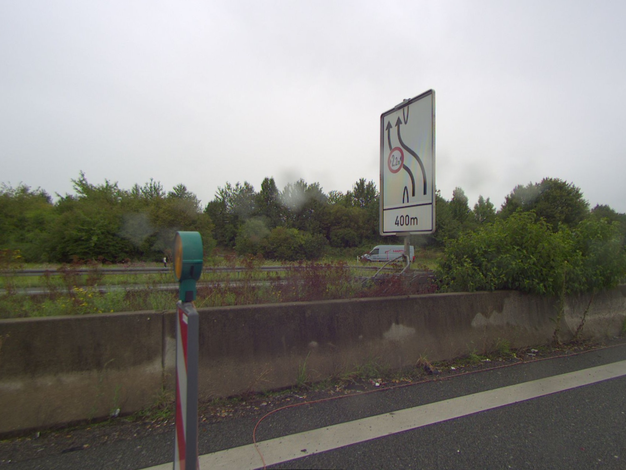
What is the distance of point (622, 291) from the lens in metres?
7.19

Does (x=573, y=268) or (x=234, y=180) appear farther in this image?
(x=234, y=180)

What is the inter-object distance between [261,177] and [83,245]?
39.2 m

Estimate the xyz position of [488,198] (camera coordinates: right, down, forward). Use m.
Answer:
(30.65, -6.09, 68.02)

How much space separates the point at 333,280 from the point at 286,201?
59.9 metres

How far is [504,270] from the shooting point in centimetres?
558

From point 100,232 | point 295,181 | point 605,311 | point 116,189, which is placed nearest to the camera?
point 605,311

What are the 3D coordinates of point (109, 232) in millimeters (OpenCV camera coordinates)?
(-16281, -204, 30384)

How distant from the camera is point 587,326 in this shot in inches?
248

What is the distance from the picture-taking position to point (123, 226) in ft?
103

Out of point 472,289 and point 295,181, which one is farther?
point 295,181

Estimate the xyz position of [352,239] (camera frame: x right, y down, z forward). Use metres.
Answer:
(6.11, 0.67, 59.88)

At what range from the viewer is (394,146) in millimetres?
6316

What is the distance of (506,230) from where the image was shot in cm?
613

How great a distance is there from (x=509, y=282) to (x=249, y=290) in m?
3.76

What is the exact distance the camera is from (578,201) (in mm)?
61548

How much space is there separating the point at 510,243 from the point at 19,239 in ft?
127

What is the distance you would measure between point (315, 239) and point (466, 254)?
34.4 meters

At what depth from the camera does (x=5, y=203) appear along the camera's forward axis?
1384 inches

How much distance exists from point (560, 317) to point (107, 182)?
36.3 meters

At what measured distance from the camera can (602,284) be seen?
658 centimetres

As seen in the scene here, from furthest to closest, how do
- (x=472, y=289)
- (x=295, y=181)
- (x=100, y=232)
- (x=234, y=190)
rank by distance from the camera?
1. (x=234, y=190)
2. (x=295, y=181)
3. (x=100, y=232)
4. (x=472, y=289)

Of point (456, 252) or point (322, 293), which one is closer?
point (322, 293)
